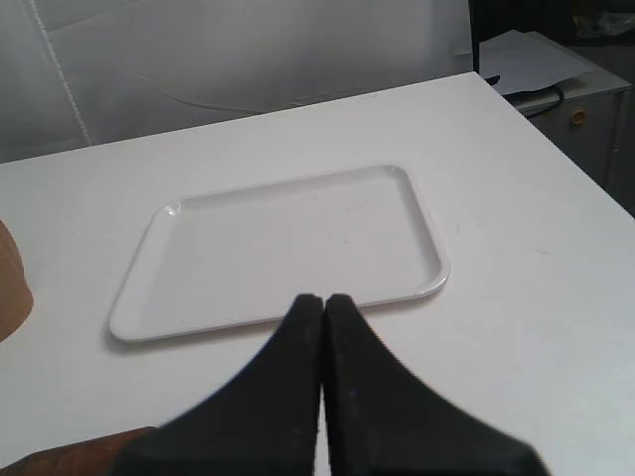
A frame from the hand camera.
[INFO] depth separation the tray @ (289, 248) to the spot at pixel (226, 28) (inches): 12.0
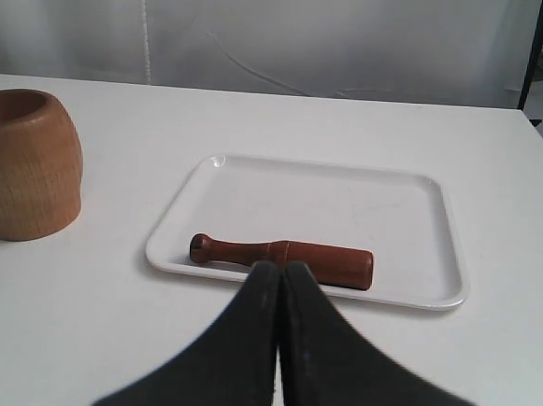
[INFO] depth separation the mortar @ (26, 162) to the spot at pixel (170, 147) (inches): 8.0
